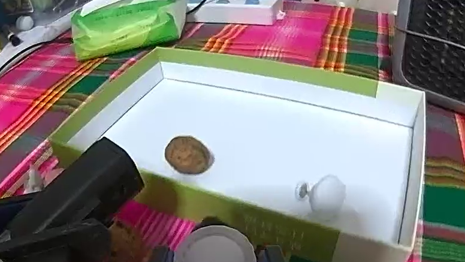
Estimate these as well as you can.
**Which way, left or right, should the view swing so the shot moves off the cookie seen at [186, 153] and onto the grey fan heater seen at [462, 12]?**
right

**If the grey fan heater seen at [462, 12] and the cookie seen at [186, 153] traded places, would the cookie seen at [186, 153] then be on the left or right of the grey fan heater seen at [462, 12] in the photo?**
right

